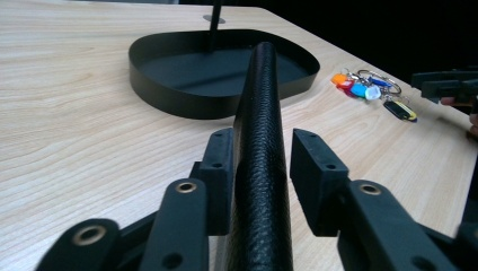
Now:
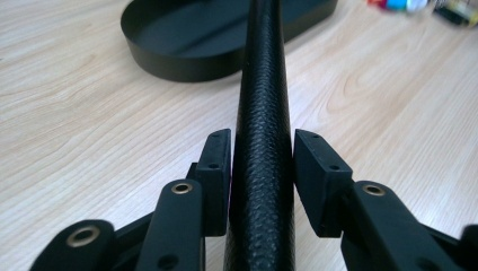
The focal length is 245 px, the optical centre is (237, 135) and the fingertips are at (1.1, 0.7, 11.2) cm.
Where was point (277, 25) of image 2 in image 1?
[275, 77]
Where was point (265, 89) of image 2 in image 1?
[267, 118]
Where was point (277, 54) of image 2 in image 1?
[276, 97]
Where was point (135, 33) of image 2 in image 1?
[137, 64]
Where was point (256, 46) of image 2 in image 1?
[258, 87]
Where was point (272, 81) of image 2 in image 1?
[272, 114]
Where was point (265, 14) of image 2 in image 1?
[265, 66]
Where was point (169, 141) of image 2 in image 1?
[155, 165]
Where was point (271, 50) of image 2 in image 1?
[271, 91]
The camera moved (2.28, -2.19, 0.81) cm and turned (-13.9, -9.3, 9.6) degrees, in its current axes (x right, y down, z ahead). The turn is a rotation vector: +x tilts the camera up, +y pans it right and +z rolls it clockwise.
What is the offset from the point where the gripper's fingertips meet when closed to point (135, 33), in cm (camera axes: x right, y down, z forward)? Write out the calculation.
Match in image 1: (137, 64)
Lens distortion: small
With the camera's turn undone = (137, 64) rotated by (13.9, 9.3, -9.6) degrees = (158, 16)
Disparity in x = 158 - 135 = 23 px
Pixels from centre = 158 - 237 = -79 px
Depth = (focal length * move right - pixels from centre * move ahead) / disparity = (245 * 2.28 - (-79) * 0.81) / 23 = (558.6 - (-63.99)) / 23 = 622.59 / 23 = 27.1 cm
Right of the camera ~ -11.4 cm
Down from the camera ~ -11.4 cm
Offset = (right, down, depth) - fingertips = (-11.4, -11.4, 27.1) - (1.1, 0.7, 11.2) = (-12.5, -12.1, 15.9) cm
Between the fingers? no
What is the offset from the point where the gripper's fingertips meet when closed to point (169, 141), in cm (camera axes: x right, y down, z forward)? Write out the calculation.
Match in image 1: (155, 165)
Lens distortion: small
With the camera's turn undone = (155, 165) rotated by (13.9, 9.3, -9.6) degrees = (199, 115)
Disparity in x = 199 - 169 = 30 px
Pixels from centre = 199 - 237 = -38 px
Depth = (focal length * move right - pixels from centre * move ahead) / disparity = (245 * 2.28 - (-38) * 0.81) / 30 = (558.6 - (-30.78)) / 30 = 589.38 / 30 = 19.6 cm
Right of the camera = (x - centre x) * depth / focal length = (169 - 237) * 19.6 / 245 = -5.4 cm
Down from the camera = (y - centre y) * depth / focal length = (141 - 135) * 19.6 / 245 = 0.5 cm
Offset = (right, down, depth) - fingertips = (-5.4, 0.5, 19.6) - (1.1, 0.7, 11.2) = (-6.5, -0.2, 8.4) cm
Between the fingers? no
